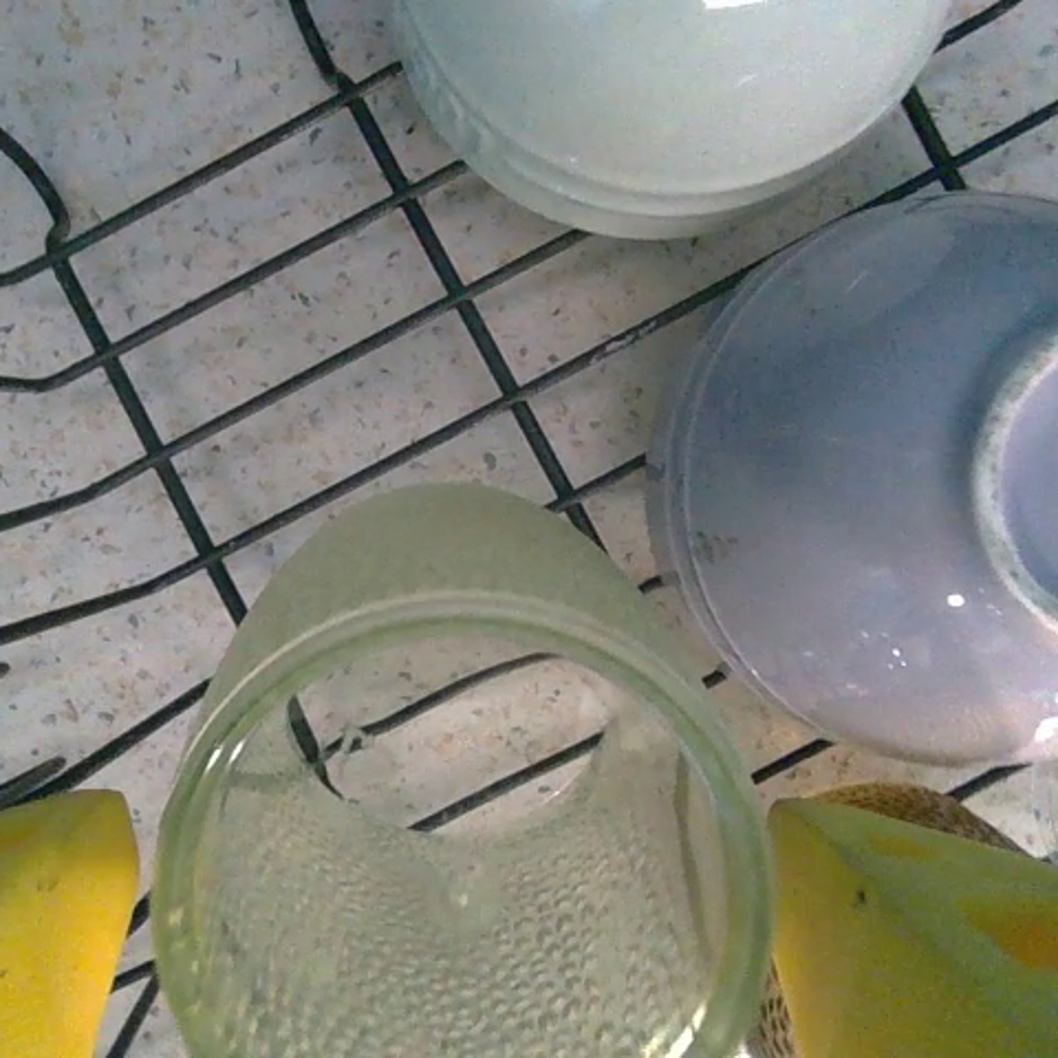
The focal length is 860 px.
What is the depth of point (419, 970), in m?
0.105
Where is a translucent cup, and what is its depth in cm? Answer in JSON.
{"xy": [311, 904], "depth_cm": 10.7}
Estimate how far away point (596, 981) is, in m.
0.100
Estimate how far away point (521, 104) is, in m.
0.157
